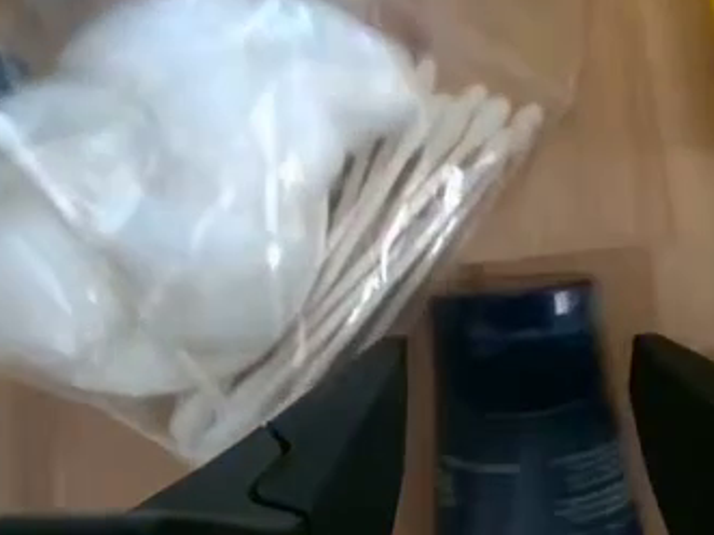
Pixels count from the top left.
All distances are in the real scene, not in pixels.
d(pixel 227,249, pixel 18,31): 6.5 centimeters
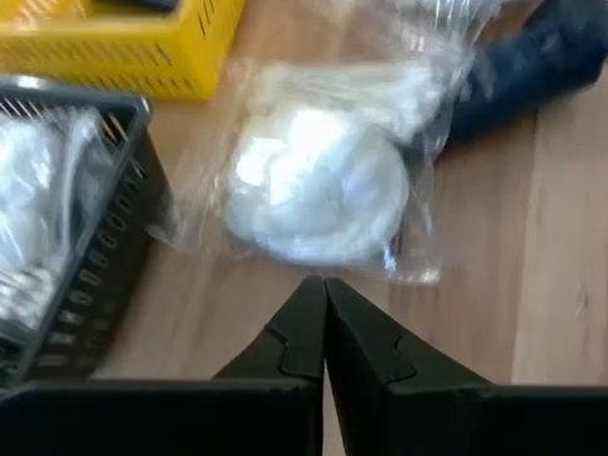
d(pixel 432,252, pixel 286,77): 9.7 centimeters
